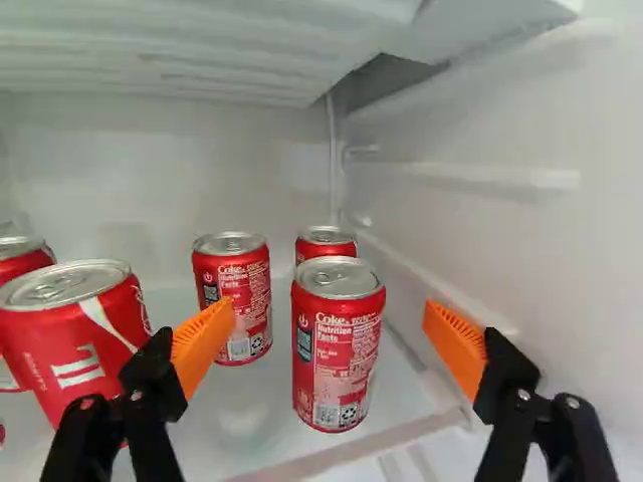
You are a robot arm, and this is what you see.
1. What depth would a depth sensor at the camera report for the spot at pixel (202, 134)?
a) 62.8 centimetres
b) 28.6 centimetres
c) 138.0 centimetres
b
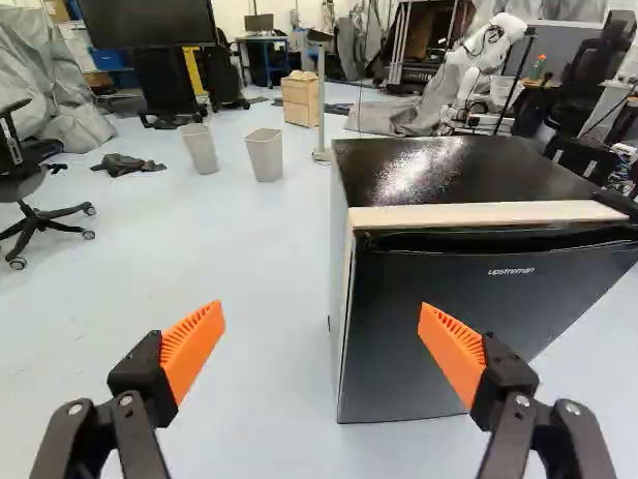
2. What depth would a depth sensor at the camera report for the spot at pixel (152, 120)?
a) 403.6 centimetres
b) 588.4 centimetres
a
